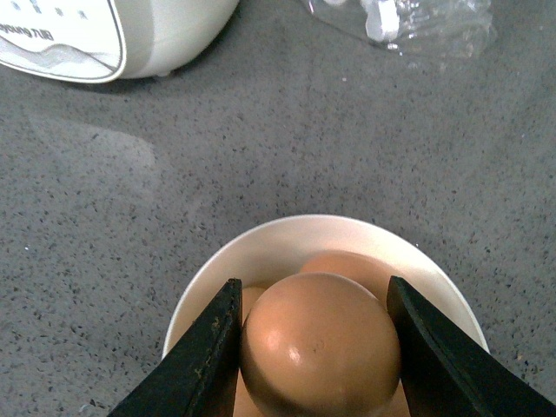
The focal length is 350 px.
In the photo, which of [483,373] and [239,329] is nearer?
[483,373]

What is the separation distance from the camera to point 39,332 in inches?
6.89

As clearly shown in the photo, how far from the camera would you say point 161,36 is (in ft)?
0.772

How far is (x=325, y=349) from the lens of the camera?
0.242ft

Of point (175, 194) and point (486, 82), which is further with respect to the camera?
point (486, 82)

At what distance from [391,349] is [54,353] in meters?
0.168

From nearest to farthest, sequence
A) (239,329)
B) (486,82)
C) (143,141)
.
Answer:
(239,329) → (143,141) → (486,82)

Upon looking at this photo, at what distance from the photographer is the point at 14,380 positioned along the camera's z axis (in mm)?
163

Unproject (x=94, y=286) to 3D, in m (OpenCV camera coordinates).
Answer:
(-0.101, 0.040, 0.188)

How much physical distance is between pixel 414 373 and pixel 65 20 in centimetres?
26.2

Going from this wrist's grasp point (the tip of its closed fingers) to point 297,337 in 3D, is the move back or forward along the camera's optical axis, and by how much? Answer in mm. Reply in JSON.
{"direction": "back", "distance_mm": 25}

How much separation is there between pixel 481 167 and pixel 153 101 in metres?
0.248

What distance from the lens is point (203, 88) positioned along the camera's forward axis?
11.11 inches

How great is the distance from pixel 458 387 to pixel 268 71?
0.281 meters

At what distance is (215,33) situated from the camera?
11.12 inches

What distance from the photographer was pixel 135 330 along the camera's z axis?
0.175 meters

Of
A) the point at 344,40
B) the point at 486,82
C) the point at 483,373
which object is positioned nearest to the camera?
the point at 483,373

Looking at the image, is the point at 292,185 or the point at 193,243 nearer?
the point at 193,243

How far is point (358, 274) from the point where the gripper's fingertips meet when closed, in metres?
0.050

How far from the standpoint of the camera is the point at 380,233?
0.483ft

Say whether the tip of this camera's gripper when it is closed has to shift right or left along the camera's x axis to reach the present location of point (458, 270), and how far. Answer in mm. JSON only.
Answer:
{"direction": "right", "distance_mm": 92}

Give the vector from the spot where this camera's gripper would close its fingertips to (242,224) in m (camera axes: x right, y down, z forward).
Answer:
(-0.030, -0.015, 0.109)

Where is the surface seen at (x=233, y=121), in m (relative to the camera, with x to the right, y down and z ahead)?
(-0.034, -0.069, 0.260)

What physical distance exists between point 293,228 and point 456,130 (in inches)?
6.88

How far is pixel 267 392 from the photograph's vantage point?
7.6 cm

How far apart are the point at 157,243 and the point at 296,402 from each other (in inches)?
5.96

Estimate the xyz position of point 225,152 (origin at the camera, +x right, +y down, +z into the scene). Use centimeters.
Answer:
(-3.8, -4.2, 24.3)
